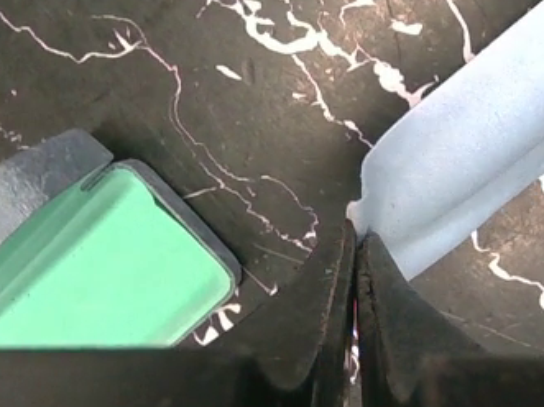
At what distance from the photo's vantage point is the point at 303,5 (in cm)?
23.7

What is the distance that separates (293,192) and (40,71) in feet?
0.358

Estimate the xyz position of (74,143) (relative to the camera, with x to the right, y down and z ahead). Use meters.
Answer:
(-0.064, -0.020, 0.221)

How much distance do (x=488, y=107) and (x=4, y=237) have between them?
0.434ft

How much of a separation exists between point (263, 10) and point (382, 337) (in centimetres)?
18.1

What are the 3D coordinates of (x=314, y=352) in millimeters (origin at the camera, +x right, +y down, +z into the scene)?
(5, 18, 80)

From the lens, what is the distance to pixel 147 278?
0.889 ft

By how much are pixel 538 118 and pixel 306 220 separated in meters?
0.136

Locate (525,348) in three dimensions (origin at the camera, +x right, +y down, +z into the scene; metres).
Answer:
(0.101, 0.058, 0.250)

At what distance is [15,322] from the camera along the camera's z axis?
11.27 inches

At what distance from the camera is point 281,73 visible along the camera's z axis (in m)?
0.244

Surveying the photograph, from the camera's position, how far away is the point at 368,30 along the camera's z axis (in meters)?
0.234

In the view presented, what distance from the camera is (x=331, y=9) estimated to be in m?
0.235

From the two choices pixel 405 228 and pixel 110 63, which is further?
pixel 110 63

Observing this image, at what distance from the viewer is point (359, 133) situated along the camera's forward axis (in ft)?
0.799

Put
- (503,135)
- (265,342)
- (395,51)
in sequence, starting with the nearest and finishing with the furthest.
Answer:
1. (265,342)
2. (503,135)
3. (395,51)

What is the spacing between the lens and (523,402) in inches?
1.24

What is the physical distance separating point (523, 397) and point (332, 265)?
0.086 m

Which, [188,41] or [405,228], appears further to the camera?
[188,41]

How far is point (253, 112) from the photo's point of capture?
0.249 meters

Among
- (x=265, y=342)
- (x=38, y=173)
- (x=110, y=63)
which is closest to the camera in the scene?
(x=265, y=342)

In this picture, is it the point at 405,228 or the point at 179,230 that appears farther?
the point at 179,230

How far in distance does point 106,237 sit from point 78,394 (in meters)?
0.242
